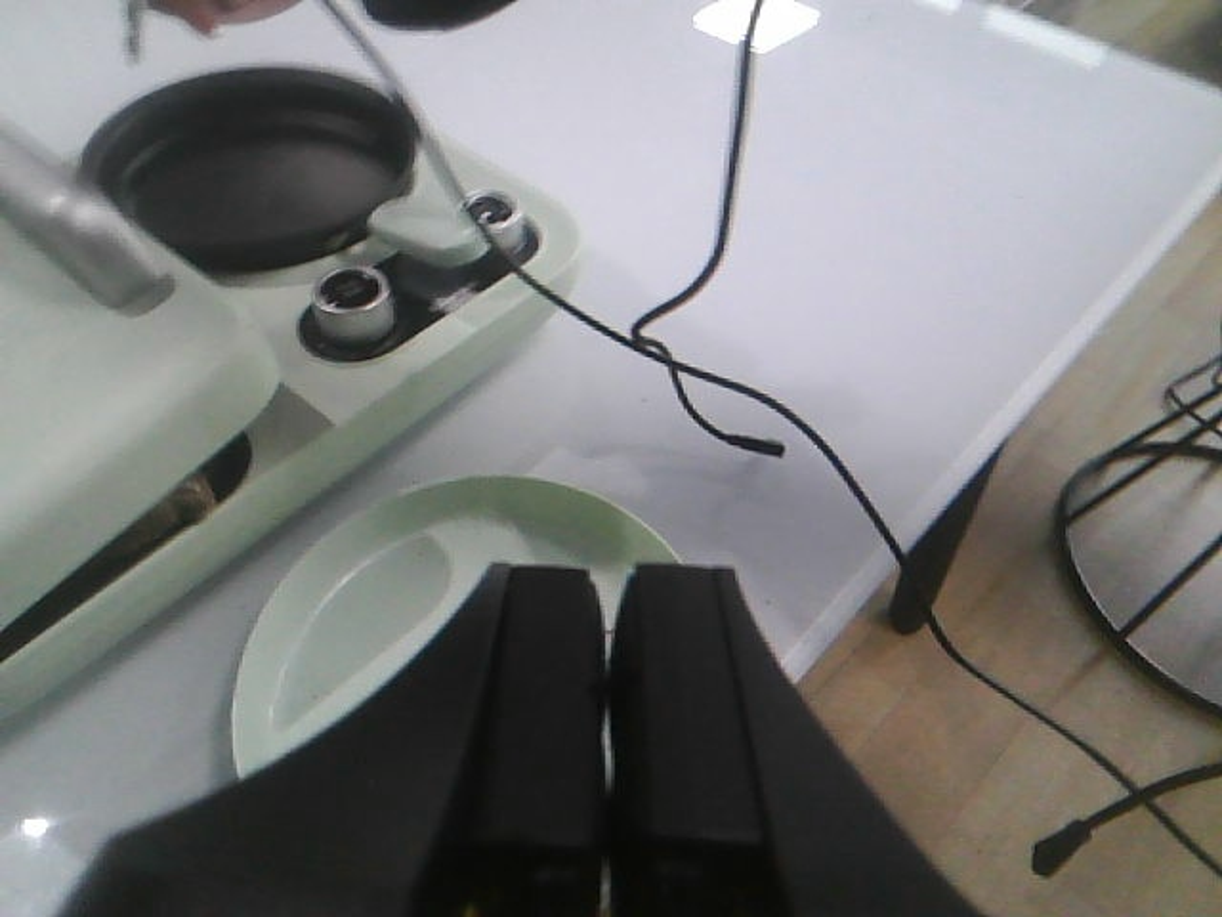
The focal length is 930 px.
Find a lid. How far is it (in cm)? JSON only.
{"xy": [121, 402], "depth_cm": 31.7}
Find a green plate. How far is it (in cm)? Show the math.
Position in the image: (371, 593)
Endpoints: (238, 671), (617, 506)
Apparent span = sqrt((617 - 238)^2 + (671 - 506)^2) = 413 px
True span: about 16.3 cm
Distance from the camera = focal length * true span / apparent span = 930 * 16.3 / 413 = 36.7 cm
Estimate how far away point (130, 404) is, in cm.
31.8
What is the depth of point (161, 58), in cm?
68.4
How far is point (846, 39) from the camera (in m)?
0.752
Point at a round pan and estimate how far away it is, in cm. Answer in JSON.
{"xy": [256, 170], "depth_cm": 50.8}
